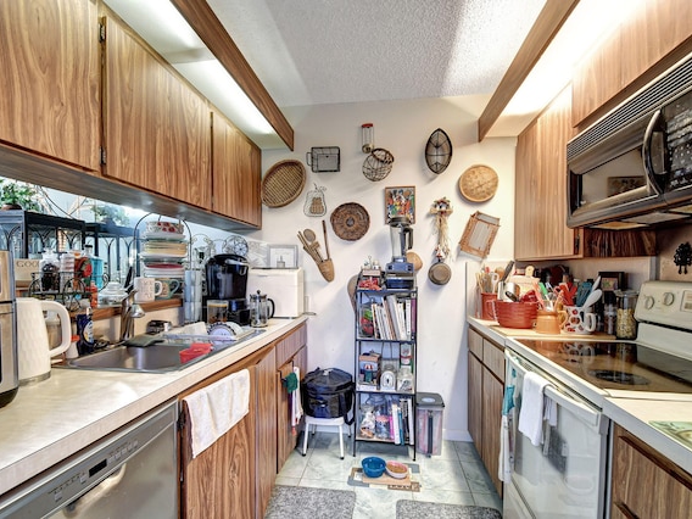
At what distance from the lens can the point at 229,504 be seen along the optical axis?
1254 mm

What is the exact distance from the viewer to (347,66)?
2063 mm

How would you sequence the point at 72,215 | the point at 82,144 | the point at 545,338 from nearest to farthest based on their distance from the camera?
the point at 82,144 < the point at 545,338 < the point at 72,215

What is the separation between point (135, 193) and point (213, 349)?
0.76m

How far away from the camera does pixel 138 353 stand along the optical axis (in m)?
1.40

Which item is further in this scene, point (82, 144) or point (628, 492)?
point (82, 144)

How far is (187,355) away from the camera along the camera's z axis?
1299mm

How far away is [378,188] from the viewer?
2510 millimetres

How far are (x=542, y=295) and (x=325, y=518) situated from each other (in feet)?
5.56

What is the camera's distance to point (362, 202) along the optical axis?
2.52m

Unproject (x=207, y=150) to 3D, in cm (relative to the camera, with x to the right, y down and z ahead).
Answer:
(-78, -62, 180)

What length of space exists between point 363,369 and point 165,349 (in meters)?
1.29

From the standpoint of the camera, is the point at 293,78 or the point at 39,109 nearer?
the point at 39,109

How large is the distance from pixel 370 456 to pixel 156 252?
6.19 feet

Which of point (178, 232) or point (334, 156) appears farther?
point (334, 156)

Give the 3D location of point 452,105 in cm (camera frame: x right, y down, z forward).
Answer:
(81, -118, 245)

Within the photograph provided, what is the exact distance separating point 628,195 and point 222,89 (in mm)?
1904

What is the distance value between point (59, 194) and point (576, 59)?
298 centimetres

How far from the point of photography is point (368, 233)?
2.51 meters

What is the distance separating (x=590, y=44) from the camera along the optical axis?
1403mm

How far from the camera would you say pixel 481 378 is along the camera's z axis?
203 centimetres

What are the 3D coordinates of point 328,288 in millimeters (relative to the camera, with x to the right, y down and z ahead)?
(-142, 228, 2544)

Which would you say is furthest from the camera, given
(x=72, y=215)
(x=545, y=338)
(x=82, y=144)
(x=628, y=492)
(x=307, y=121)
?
(x=307, y=121)
